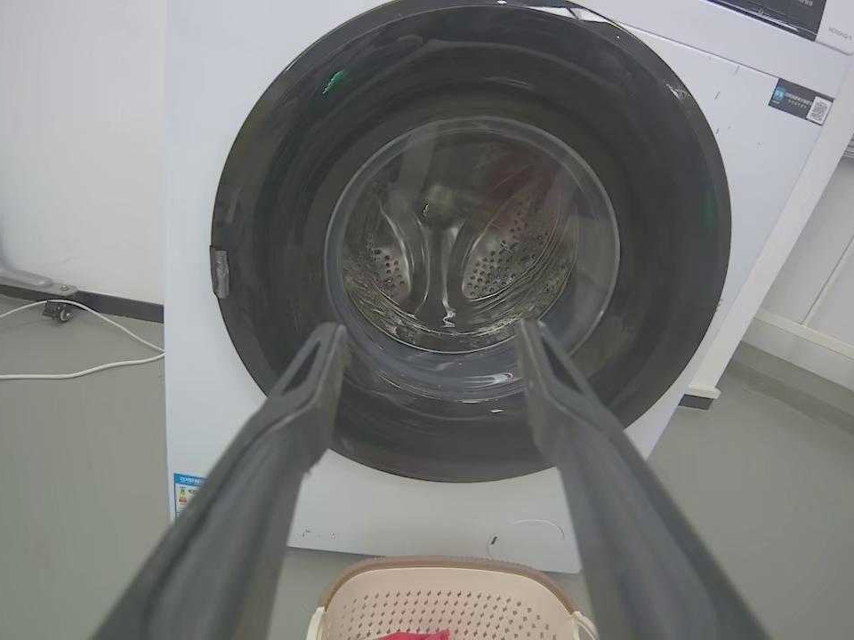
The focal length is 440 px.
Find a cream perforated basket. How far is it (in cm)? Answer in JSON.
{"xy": [372, 586], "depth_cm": 50.6}
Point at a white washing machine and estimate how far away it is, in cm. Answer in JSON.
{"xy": [763, 161], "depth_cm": 42.1}
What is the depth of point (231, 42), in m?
0.353
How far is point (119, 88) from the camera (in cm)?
87.6
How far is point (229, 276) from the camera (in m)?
0.402
